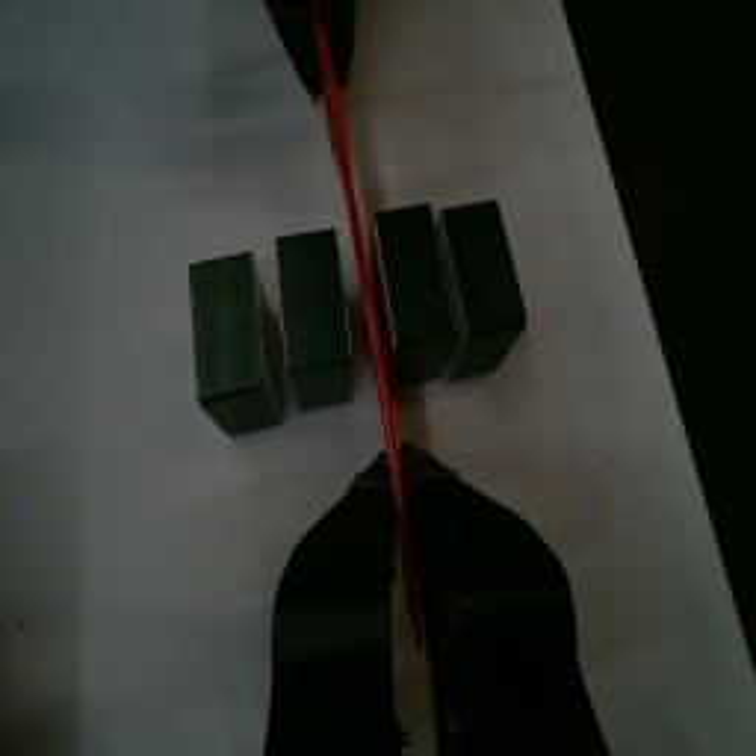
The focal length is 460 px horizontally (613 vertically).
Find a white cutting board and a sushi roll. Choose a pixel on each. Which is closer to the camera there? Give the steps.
White cutting board: pixel (149, 178), depth ≈ 16.7 cm
Sushi roll: pixel (243, 344), depth ≈ 11.8 cm
Compare the depths: 11.8 < 16.7
Closer: sushi roll
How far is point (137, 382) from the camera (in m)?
0.148
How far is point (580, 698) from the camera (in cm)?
6.8
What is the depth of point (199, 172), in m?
0.167
